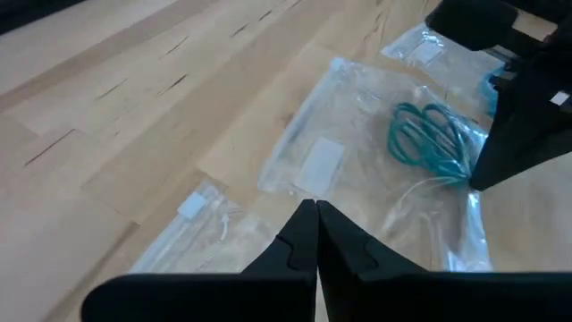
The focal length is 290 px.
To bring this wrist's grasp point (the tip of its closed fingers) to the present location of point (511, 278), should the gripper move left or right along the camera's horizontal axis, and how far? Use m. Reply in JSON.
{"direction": "right", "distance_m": 0.017}

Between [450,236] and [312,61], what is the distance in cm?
18.3

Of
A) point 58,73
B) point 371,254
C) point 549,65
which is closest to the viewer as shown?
point 371,254

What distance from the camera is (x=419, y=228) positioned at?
18.8 centimetres

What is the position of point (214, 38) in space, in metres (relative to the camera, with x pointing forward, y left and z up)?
(0.260, 0.066, 0.113)

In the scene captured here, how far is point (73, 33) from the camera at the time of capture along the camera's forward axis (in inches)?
9.00

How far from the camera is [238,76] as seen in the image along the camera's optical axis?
23.6cm

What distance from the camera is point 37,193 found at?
15.4 cm

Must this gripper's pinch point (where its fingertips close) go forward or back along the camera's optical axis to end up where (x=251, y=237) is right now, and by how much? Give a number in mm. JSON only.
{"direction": "forward", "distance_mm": 53}

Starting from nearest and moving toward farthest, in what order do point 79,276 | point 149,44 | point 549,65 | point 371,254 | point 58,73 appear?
point 371,254, point 79,276, point 549,65, point 58,73, point 149,44

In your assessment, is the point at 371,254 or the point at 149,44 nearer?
the point at 371,254

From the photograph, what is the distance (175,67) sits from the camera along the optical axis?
0.228m

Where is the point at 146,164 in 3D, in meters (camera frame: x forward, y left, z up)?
(0.176, 0.087, 0.000)

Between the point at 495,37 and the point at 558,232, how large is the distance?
0.151m

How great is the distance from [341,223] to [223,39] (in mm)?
232

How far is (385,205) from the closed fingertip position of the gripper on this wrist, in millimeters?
100

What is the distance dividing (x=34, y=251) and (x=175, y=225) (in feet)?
0.213

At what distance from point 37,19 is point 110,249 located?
8.30 inches

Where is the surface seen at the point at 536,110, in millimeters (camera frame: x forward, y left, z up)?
(172, -149, 32)

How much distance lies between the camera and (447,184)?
21.4cm

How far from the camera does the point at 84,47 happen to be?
0.222m

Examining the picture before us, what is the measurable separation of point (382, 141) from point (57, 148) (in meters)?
0.219

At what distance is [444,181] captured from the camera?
21.6 centimetres

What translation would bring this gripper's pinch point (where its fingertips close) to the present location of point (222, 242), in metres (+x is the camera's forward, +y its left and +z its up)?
(0.048, 0.046, -0.024)

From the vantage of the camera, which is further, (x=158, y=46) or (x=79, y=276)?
(x=158, y=46)

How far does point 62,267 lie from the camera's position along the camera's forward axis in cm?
13.7

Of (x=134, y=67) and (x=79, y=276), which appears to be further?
(x=134, y=67)
